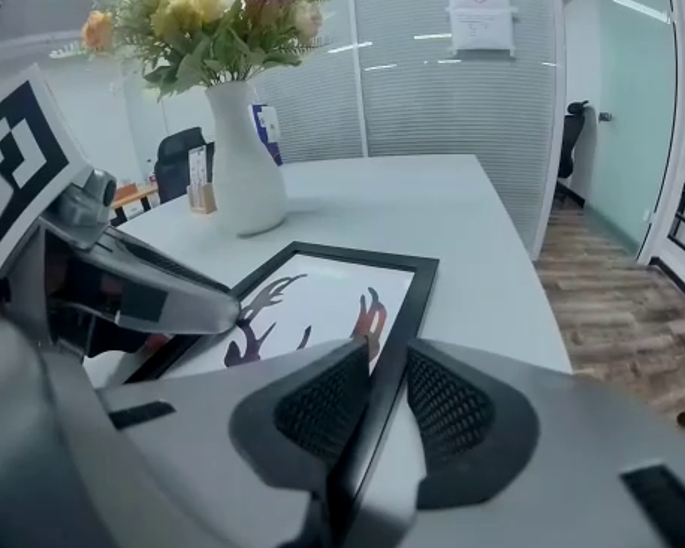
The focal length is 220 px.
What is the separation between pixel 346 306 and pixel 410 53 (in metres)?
1.361

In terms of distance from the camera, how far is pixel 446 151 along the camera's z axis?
41.31 inches

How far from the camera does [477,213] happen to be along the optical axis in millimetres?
253

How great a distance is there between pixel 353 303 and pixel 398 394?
0.070 m

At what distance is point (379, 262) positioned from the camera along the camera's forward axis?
0.188m

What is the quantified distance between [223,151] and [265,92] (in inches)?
59.47

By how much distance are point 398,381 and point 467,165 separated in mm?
600

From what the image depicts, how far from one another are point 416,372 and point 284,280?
13.2 centimetres

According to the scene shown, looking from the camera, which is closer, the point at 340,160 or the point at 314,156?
the point at 340,160

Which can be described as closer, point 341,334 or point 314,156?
point 341,334

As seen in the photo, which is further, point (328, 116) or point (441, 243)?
point (328, 116)

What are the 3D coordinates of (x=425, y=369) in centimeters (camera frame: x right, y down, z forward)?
(3.5, 4.3, 9.3)

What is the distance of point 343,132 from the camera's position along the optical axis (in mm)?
1223

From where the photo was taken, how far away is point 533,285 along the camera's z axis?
137 mm

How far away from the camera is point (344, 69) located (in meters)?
0.981

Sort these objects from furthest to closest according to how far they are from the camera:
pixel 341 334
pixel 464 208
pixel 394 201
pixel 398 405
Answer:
1. pixel 394 201
2. pixel 464 208
3. pixel 341 334
4. pixel 398 405

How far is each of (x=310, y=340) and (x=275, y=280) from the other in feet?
0.255

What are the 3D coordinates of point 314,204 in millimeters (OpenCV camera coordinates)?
(-51, -120, 386)

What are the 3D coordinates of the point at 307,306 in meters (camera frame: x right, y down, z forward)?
(-0.025, 0.023, 0.166)

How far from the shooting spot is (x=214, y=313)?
0.461ft

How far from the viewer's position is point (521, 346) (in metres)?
0.106

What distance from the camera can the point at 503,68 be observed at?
646mm

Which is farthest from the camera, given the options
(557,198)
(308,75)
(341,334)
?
(557,198)
